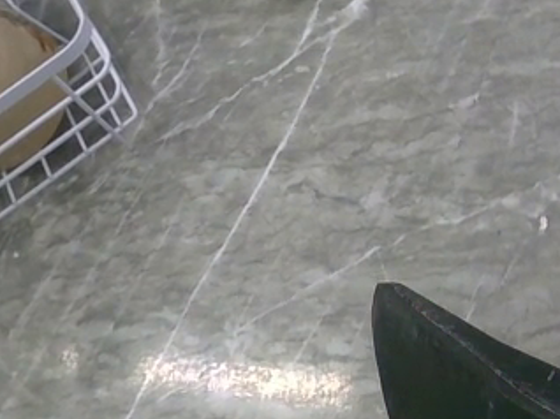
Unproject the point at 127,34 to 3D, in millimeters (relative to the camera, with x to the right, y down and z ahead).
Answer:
(-116, -133, 514)

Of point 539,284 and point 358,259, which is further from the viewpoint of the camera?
point 358,259

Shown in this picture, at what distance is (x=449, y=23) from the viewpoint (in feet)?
1.43

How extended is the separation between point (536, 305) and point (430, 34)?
0.580ft

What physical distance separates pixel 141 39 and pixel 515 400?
46.6 cm

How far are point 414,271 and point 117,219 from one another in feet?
0.64

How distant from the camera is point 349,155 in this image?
418 millimetres

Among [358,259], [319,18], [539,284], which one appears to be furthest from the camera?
[319,18]

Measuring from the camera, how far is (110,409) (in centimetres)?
39.7

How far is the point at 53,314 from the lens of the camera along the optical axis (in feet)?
1.42

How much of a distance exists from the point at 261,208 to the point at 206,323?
2.99 inches

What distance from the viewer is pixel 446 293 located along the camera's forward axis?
0.37m

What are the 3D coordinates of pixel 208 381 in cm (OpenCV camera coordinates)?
(-4.1, 9.6, 38.7)

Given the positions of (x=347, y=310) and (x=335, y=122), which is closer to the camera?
(x=347, y=310)

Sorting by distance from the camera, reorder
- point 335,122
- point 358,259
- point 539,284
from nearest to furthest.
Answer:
1. point 539,284
2. point 358,259
3. point 335,122

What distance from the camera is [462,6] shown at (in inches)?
17.19

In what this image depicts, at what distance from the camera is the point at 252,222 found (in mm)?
419

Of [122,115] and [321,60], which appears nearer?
[321,60]

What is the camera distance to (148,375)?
1.306 ft

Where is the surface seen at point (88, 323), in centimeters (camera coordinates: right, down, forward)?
(-12.0, 7.1, 42.4)

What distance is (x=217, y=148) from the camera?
44.8cm

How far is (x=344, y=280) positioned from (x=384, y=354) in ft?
0.80

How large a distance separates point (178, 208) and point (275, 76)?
0.353ft
